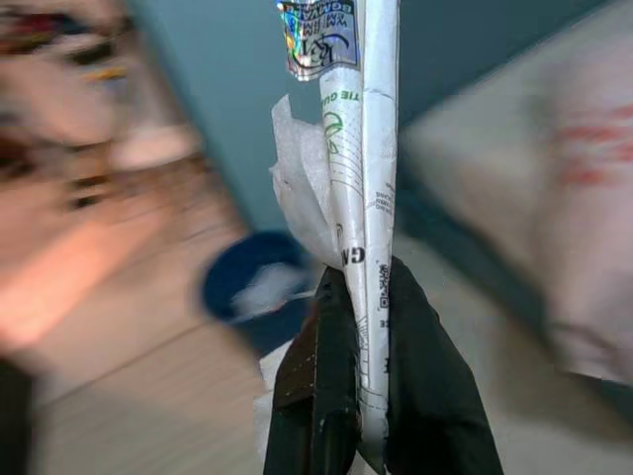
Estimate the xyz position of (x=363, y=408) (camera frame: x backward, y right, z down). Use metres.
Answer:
(-0.071, 0.008, 0.031)

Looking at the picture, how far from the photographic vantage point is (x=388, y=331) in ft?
0.243

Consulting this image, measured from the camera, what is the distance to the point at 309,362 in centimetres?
6.8

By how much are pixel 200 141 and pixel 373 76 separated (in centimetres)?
92.3

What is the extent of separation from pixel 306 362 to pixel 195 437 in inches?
41.01

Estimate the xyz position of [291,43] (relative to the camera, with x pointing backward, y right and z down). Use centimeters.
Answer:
(-10.6, -0.8, -5.0)

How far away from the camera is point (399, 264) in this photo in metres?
0.089

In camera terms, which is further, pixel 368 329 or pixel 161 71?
pixel 161 71

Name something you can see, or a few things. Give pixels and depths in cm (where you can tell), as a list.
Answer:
- crumpled white tissue (298, 189)
- tube (366, 198): 8.6 cm

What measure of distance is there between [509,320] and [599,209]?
0.567 m

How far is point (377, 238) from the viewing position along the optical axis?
0.081 m

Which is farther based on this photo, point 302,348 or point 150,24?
point 150,24

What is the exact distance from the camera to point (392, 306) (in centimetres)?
7.7

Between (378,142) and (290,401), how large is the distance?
0.057 meters

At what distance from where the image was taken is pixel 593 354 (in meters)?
0.448

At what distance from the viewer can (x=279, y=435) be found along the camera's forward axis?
6.3 cm

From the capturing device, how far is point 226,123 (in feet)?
3.095

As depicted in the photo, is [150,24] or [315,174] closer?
[315,174]
